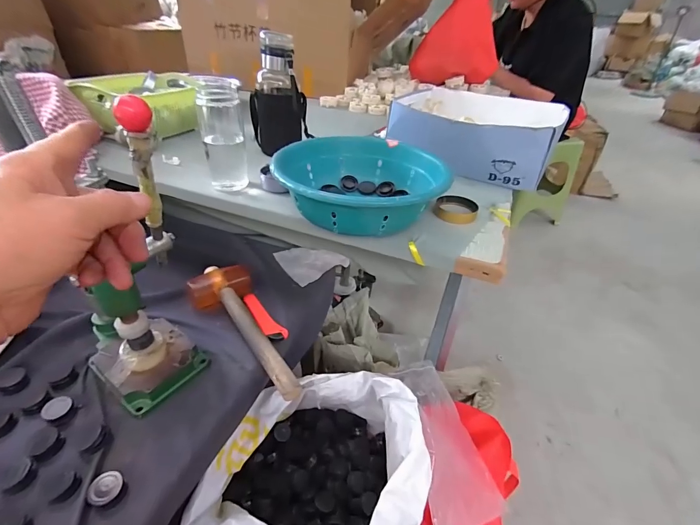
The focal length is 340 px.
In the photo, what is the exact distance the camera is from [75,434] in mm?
436

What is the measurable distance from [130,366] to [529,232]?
1929 mm

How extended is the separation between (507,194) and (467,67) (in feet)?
2.488

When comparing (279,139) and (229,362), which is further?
(279,139)

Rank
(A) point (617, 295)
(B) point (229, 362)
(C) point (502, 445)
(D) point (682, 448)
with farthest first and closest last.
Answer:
(A) point (617, 295) → (D) point (682, 448) → (C) point (502, 445) → (B) point (229, 362)

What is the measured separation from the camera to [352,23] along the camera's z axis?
3.706 ft

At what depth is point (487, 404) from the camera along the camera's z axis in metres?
0.884

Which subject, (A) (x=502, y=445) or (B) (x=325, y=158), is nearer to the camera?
(B) (x=325, y=158)

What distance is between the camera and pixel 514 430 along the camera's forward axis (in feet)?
3.303

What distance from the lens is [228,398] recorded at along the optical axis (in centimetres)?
48.9

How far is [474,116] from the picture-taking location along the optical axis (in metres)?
0.872

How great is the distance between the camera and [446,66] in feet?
3.844

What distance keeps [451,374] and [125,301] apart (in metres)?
0.694

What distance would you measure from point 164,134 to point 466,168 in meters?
0.675

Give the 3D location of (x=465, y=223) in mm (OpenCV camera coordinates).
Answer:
(192, -65, 572)

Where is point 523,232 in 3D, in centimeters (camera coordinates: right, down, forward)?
(95.6, -16.3, 188.7)

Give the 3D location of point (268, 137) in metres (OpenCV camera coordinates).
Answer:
(-0.175, -0.269, 0.740)

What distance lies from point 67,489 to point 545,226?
2.084 m

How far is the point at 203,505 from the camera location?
0.467 metres

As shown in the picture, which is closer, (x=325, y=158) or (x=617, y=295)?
(x=325, y=158)

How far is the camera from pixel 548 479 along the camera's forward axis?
0.899 m

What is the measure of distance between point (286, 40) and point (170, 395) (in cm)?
64.9

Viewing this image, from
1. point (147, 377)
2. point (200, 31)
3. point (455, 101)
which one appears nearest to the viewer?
point (147, 377)
